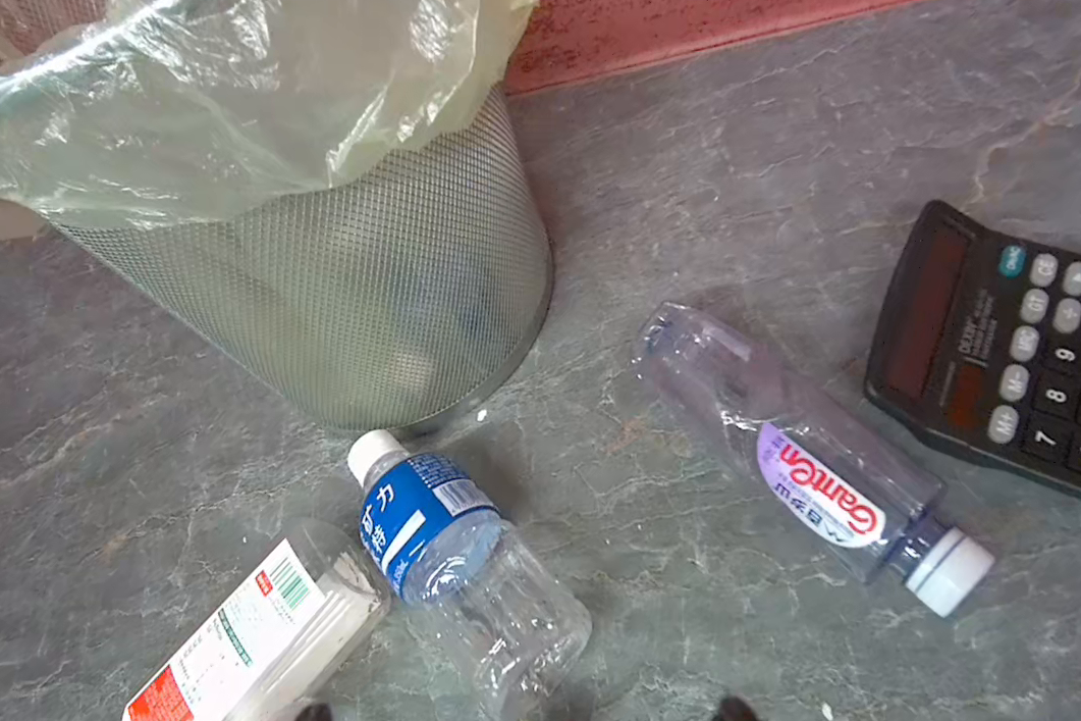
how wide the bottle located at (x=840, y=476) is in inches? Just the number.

1.9

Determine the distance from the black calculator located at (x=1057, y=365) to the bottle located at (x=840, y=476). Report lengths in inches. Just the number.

4.8

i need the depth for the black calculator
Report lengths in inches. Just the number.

12.6

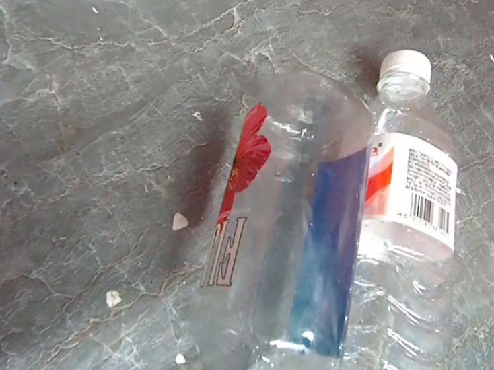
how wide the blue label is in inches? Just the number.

1.0

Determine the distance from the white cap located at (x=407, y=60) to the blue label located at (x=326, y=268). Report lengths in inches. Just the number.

6.0

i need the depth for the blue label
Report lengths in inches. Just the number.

8.2

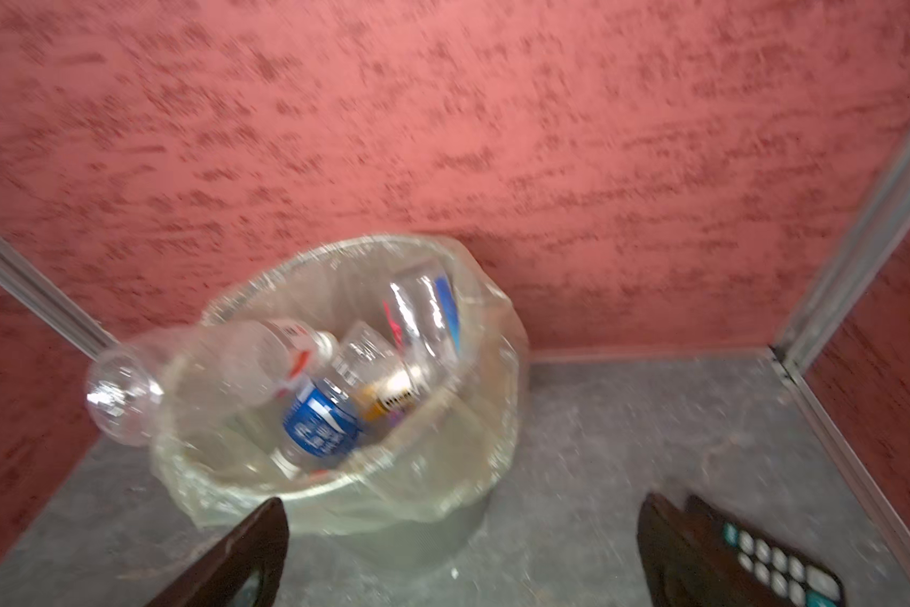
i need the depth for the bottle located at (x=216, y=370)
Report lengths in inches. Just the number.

12.6

